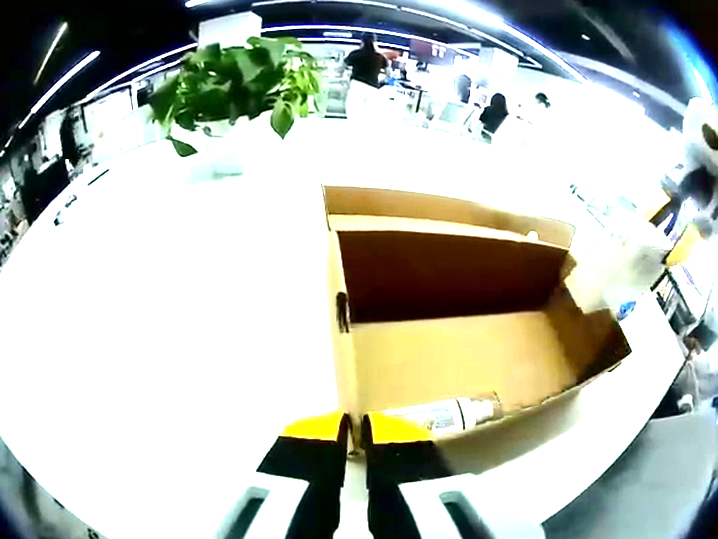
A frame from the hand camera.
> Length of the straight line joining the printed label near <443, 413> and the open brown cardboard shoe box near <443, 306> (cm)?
12.8 centimetres
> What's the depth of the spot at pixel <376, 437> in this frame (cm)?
7.9 centimetres
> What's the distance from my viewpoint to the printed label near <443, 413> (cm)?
16.1 centimetres
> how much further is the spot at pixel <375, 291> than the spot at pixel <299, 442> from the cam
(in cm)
16.4 centimetres
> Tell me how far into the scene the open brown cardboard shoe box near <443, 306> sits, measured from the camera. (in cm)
26.7 centimetres
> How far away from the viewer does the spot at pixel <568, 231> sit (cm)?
25.8 centimetres
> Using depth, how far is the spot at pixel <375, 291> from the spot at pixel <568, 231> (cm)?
27.2 centimetres
